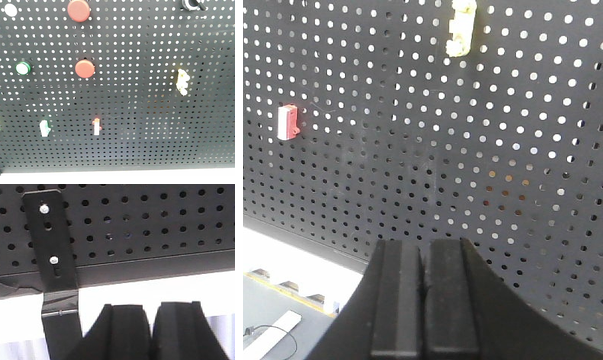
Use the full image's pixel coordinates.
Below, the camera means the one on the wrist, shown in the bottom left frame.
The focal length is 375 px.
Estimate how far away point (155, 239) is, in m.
0.323
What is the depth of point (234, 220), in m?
0.325
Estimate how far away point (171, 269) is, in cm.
33.8
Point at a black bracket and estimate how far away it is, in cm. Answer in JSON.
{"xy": [51, 252], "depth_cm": 31.2}
